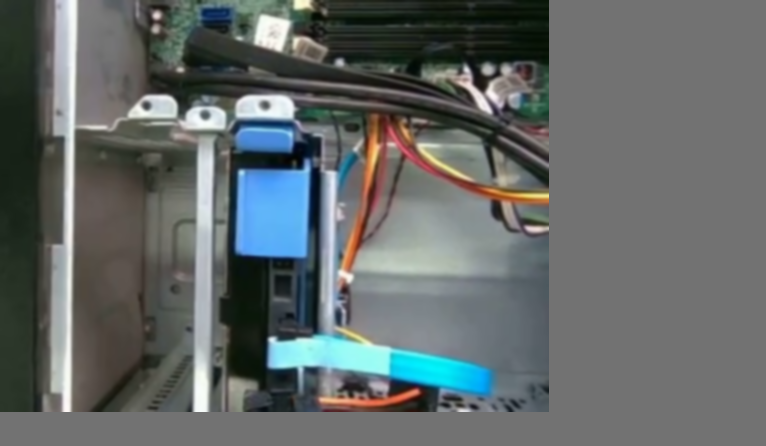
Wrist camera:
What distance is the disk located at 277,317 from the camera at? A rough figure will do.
roughly 7in

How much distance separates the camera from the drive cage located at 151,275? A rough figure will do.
roughly 13in

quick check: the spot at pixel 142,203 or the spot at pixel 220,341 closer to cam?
the spot at pixel 220,341

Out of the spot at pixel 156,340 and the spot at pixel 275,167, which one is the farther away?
the spot at pixel 156,340

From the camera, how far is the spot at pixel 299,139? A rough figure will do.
roughly 7in

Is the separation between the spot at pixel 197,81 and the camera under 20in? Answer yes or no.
yes

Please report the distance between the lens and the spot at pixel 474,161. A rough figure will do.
roughly 13in

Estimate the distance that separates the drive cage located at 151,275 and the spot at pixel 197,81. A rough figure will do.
roughly 5in

